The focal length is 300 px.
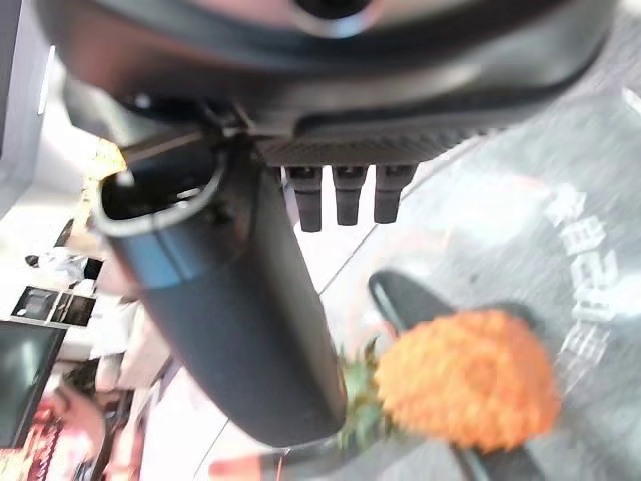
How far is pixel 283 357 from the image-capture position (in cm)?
6.1

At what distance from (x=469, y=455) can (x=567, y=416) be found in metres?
0.070

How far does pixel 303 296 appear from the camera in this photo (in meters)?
0.065

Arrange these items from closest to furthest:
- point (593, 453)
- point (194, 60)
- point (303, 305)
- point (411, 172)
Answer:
1. point (194, 60)
2. point (303, 305)
3. point (411, 172)
4. point (593, 453)

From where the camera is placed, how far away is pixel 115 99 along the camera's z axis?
4.6 cm

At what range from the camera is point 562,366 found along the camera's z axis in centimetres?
20.3

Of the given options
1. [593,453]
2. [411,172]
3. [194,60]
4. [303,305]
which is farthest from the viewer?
[593,453]

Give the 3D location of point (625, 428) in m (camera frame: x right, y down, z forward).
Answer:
(0.177, 0.103, 0.169)

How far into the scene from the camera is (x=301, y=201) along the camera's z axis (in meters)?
0.143

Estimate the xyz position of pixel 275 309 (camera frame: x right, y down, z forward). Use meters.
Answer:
(-0.008, 0.011, 0.056)

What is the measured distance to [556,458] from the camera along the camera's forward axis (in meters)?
0.191

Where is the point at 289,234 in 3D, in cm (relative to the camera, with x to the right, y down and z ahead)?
(-0.6, -0.3, 6.3)

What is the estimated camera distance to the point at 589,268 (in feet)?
0.682

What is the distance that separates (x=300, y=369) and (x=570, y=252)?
0.244 m

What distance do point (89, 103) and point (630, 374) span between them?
0.891 feet

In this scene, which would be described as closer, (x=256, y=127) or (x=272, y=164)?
(x=256, y=127)

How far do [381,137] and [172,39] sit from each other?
35mm

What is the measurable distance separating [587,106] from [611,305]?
0.572 ft

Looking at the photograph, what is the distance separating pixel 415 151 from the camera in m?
0.068

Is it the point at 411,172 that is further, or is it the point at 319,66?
the point at 411,172

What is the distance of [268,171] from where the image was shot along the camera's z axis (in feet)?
0.195

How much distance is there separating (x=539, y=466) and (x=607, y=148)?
0.763 feet

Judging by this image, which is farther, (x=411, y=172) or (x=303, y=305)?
(x=411, y=172)
